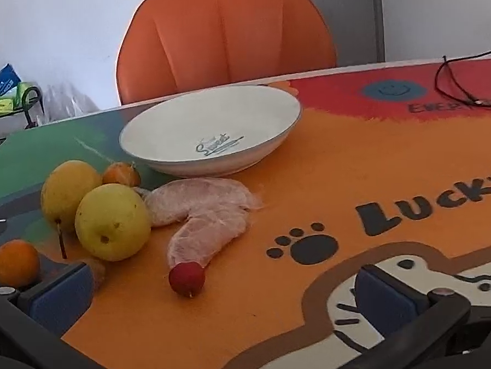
Q: If a gripper is opened to exactly fit the large yellow fruit at (111, 221) and then used on the small red fruit at (187, 275), would the opening be too wide or too narrow?
A: Too wide.
Q: Suppose the right arm holds the large yellow fruit at (111, 221) and the left arm holds the small red fruit at (187, 275), each across its width. Which arm has its fingers farther apart, left arm or right arm?
A: Right arm.
Q: In a horizontally flipped copy of this photo, which side of the large yellow fruit at (111, 221) would the small red fruit at (187, 275) be on: right or left?
A: Left.
